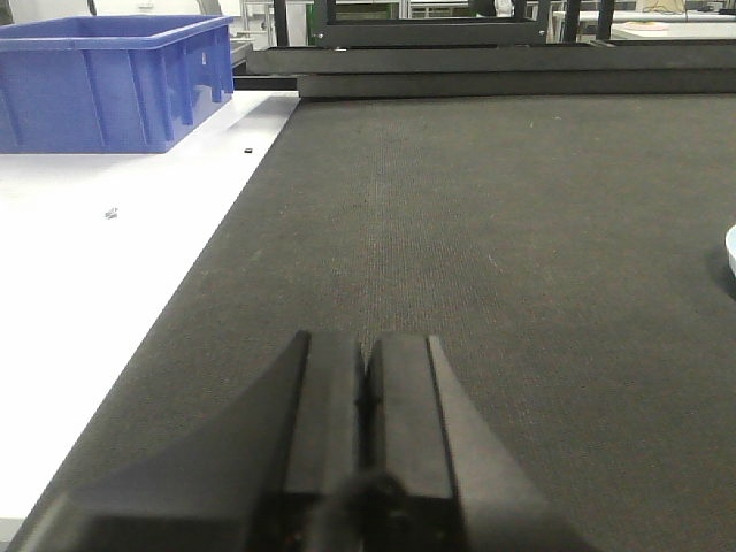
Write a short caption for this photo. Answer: A robot gripper hovers over a dark mat on a white table.
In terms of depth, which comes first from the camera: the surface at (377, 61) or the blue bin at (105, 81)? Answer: Comparing the surface at (377, 61) and the blue bin at (105, 81), the smaller distance from the camera belongs to the blue bin at (105, 81).
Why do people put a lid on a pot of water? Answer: To make it boil faster
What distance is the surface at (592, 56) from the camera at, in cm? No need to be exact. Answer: The camera's distance to the surface at (592, 56) comes out to 107 cm.
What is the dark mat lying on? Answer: The dark mat is lying on a white surface.
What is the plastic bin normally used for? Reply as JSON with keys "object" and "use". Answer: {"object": "plastic bin", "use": "storing or carrying items"}
